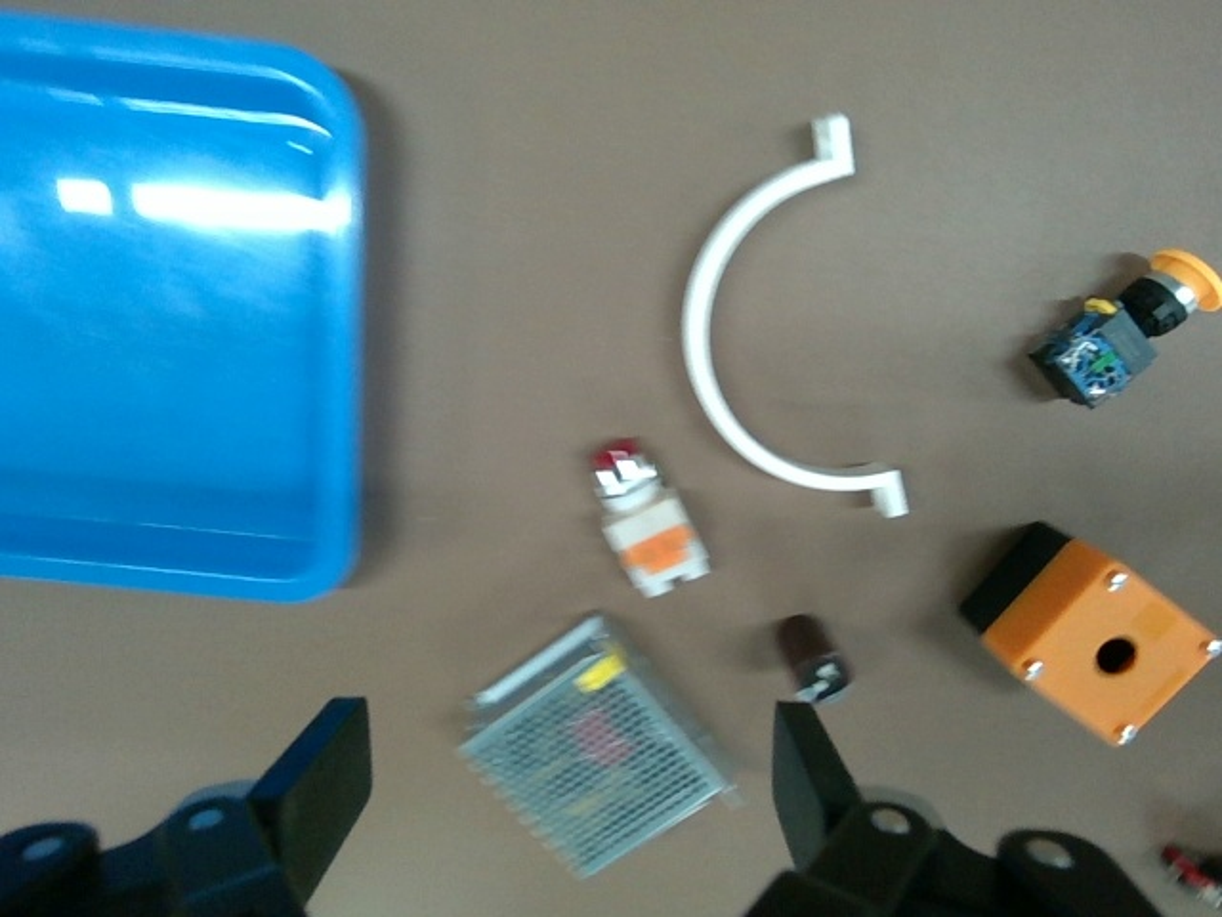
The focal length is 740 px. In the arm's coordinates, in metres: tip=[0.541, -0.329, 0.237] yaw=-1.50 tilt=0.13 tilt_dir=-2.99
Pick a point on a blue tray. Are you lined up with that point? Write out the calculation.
Blue tray: pixel (184, 170)
Spot straight below the gripper: (592, 486)
Offset right in the picture: about -0.191 m
Offset up in the picture: about 0.163 m
Picture right, in the arm's axes = (cos(yaw), sin(yaw)) = (cos(-1.50), sin(-1.50)) = (0.071, -0.997)
Picture up, in the arm's axes = (-sin(yaw), cos(yaw)) = (0.997, 0.071)
Move = offset right * picture right + offset up * picture up = -0.191 * (0.071, -0.997) + 0.163 * (0.997, 0.071) = (0.149, 0.202) m
New position = tip + move = (0.541, -0.329) + (0.149, 0.202) = (0.690, -0.127) m
Distance to move = sqrt(0.149^2 + 0.202^2) = 0.251 m
Lined up (within 0.02 m)? 0.251 >= 0.02, so no
